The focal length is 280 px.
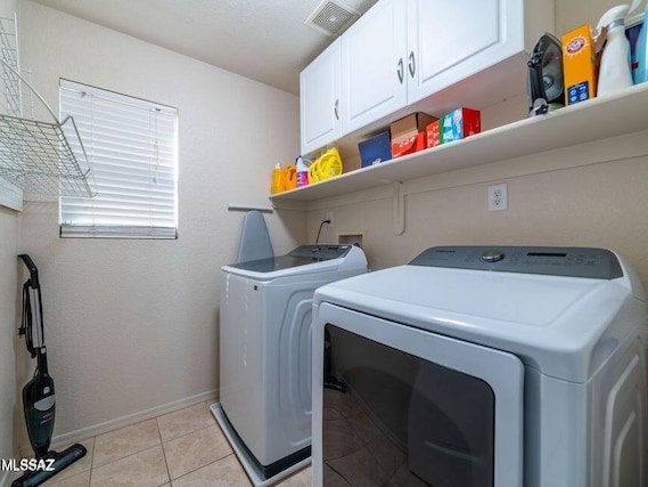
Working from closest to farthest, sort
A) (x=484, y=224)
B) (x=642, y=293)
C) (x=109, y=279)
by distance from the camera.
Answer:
(x=642, y=293) → (x=484, y=224) → (x=109, y=279)

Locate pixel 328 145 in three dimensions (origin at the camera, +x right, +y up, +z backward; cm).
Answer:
(3, 68, -192)

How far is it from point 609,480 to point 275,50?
8.30ft

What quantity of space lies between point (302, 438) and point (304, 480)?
183 mm

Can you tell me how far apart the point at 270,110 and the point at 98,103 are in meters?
1.25

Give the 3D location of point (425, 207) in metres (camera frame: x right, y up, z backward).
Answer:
(0.60, 0.22, -1.64)

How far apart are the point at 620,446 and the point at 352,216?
1.74 m

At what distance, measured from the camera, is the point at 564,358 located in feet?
1.41

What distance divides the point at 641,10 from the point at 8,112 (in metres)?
2.69

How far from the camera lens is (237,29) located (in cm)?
180

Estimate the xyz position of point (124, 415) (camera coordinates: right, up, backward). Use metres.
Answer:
(-1.34, -1.15, -1.83)

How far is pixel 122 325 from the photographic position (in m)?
1.83

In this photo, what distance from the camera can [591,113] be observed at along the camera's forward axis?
87 cm

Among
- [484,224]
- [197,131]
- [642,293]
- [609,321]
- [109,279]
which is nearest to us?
[609,321]

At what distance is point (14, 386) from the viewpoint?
1485 millimetres

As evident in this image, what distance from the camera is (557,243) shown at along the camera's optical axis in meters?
1.15

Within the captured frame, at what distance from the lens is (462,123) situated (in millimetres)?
1157

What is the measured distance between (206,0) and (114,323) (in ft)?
6.80

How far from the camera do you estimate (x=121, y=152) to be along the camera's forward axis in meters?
1.88

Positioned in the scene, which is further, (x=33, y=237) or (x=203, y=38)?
(x=203, y=38)

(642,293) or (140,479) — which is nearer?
(642,293)

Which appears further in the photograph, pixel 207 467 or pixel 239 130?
pixel 239 130

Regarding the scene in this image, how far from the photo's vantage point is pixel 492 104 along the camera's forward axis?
1322 millimetres
